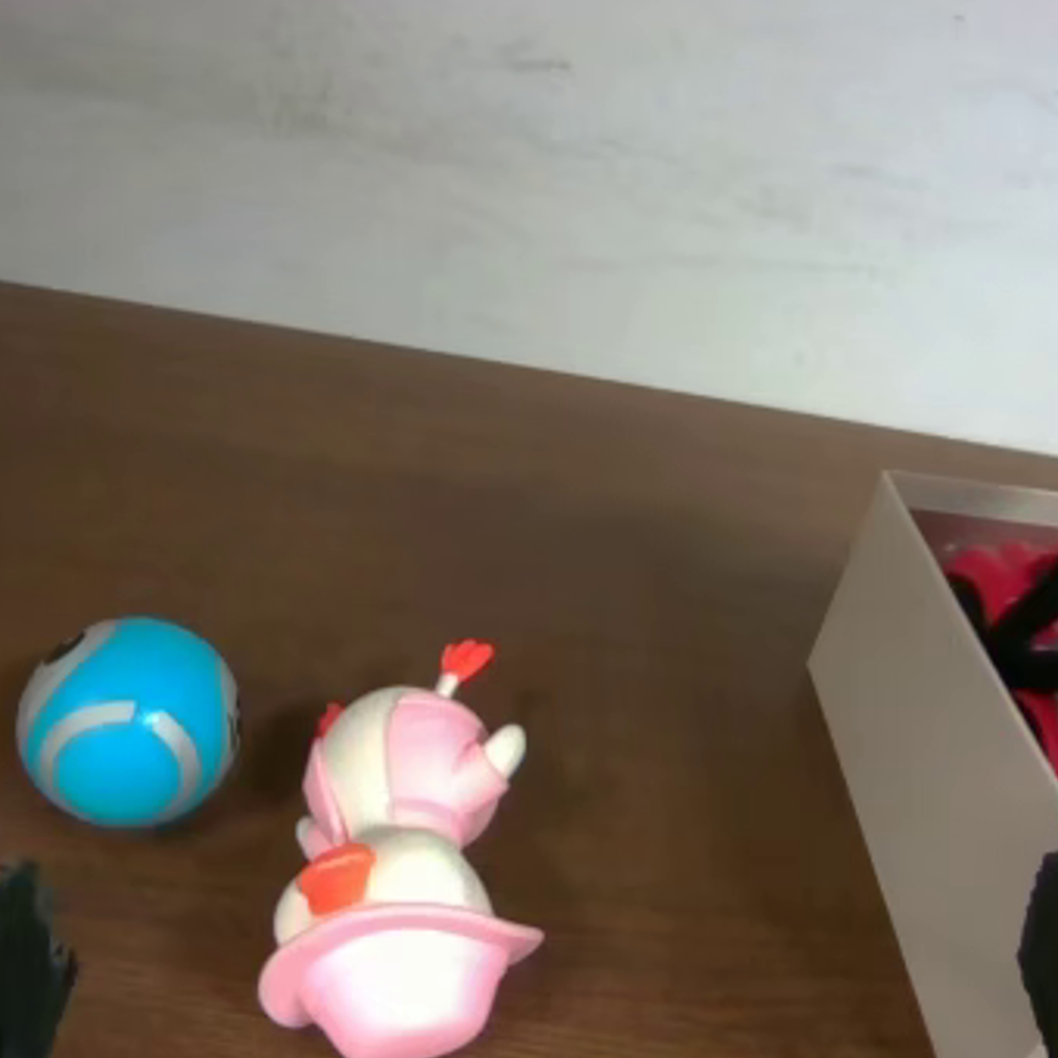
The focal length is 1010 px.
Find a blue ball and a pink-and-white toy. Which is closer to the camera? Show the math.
Blue ball: at (132, 695), depth ≈ 26.6 cm
Pink-and-white toy: at (396, 953), depth ≈ 22.7 cm
Depths: 22.7 < 26.6
Closer to the camera: pink-and-white toy
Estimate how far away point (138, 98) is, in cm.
55.3
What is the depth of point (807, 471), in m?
0.562
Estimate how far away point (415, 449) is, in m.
0.513
